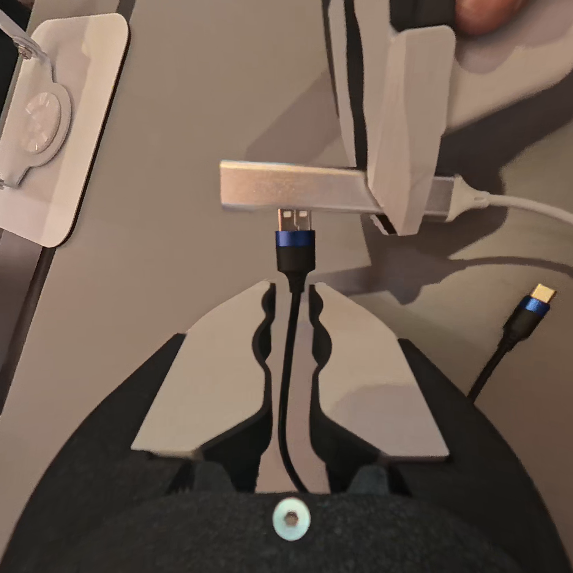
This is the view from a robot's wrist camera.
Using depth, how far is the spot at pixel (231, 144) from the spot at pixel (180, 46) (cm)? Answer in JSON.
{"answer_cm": 11}

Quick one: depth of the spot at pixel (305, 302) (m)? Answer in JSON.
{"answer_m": 0.19}

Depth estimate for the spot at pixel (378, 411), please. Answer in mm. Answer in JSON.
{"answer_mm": 70}

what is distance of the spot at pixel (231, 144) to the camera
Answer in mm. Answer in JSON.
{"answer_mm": 235}

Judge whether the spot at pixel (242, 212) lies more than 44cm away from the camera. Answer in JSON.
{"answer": false}

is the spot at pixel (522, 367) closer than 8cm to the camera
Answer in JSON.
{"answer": false}

